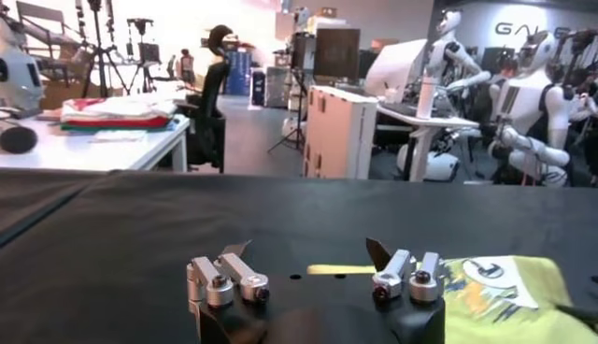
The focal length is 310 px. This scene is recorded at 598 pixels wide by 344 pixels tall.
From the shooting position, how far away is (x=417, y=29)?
7223 millimetres

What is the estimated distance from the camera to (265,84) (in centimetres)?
607.1

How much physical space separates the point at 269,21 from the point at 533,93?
563.6cm

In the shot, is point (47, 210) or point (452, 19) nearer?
point (47, 210)

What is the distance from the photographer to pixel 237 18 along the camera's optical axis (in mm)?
6142

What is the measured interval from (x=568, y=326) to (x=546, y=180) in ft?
6.853

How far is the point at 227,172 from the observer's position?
2783mm

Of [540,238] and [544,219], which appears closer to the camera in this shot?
[540,238]

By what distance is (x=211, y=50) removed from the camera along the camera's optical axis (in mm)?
1751

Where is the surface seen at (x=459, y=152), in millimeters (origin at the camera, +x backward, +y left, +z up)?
(-3790, -1982, 252)

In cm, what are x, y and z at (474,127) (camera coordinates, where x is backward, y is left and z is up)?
(-147.9, -84.7, 22.1)

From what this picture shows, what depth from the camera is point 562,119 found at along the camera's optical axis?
65.98 inches

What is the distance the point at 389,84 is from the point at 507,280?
2402 mm

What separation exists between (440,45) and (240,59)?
15.416 ft

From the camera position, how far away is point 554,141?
171.0 cm

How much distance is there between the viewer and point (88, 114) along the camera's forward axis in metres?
0.835
